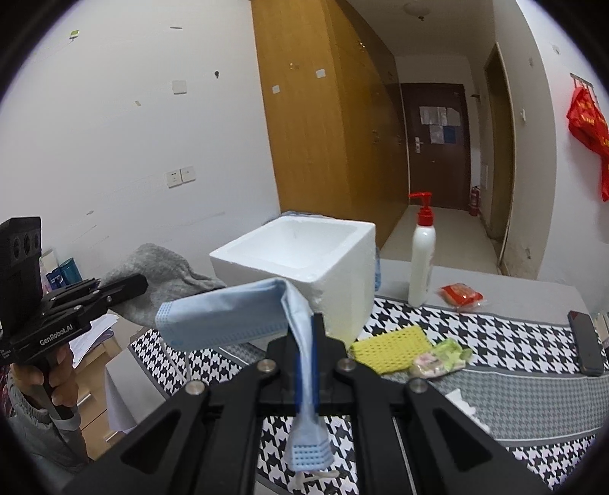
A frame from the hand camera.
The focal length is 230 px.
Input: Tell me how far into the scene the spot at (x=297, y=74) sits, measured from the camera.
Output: 118.3 cm
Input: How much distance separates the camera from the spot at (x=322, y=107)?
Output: 123.3 cm
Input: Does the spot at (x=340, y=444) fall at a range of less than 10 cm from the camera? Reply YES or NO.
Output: NO
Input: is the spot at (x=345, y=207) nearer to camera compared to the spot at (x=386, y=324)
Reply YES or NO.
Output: NO
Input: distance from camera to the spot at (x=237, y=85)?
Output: 118.6 cm
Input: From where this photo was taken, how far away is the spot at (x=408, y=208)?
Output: 334.0 cm
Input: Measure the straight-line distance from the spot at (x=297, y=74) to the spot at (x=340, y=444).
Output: 172.9 cm
